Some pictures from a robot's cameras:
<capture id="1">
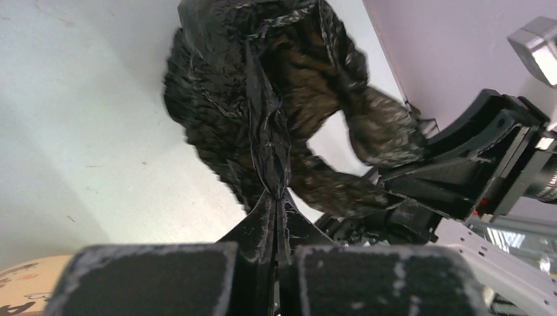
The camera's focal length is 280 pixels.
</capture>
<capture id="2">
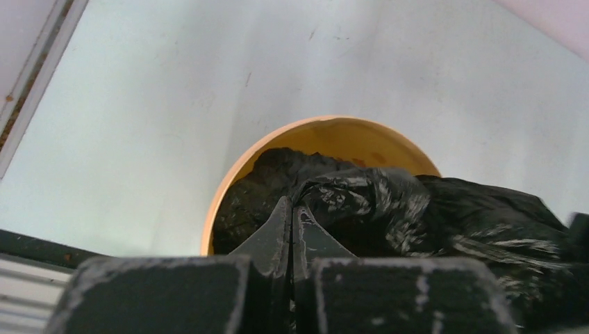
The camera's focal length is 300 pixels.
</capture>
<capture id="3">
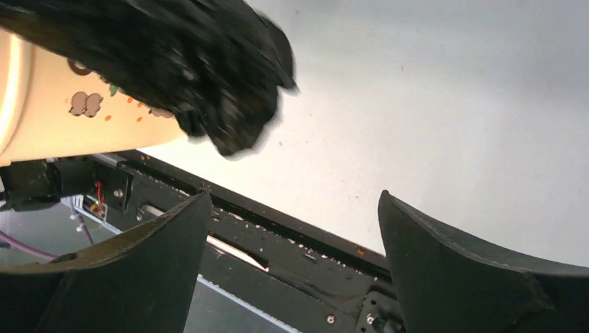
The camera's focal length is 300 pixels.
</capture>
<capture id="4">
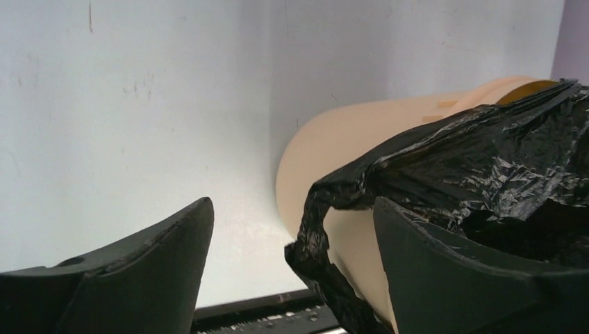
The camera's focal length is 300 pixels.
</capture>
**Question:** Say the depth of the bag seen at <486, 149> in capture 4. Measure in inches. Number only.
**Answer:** 6.3

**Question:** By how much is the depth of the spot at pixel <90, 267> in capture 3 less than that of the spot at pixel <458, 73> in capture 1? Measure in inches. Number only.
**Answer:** 20.9

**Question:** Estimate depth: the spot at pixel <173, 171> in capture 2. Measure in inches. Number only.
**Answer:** 17.3

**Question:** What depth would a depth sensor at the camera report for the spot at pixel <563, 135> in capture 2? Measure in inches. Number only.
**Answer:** 27.0

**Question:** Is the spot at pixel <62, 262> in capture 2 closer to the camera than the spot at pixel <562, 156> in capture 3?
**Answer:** no

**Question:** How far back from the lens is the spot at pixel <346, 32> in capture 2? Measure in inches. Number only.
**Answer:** 21.1

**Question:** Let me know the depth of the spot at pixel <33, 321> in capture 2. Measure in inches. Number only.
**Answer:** 15.0

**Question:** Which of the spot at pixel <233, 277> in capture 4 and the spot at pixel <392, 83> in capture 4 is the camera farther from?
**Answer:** spot at pixel <392, 83> in capture 4

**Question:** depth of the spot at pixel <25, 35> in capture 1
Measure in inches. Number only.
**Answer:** 12.5

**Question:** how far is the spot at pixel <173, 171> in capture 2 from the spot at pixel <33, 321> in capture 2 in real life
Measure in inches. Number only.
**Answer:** 10.0

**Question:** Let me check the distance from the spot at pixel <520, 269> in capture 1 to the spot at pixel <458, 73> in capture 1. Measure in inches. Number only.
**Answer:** 15.5

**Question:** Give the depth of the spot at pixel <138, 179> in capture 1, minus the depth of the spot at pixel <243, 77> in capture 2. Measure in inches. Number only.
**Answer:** -4.1

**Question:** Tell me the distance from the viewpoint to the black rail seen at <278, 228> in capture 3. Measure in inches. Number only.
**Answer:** 16.0

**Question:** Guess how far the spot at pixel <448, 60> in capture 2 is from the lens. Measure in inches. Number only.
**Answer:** 23.6

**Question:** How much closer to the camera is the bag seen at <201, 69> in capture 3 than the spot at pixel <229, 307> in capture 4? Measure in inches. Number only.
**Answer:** 10.0

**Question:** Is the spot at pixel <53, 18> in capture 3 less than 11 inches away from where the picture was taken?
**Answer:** yes

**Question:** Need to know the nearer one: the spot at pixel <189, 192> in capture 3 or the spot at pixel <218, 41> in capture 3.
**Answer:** spot at pixel <218, 41> in capture 3

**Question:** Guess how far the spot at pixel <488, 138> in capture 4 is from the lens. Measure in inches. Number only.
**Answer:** 6.4

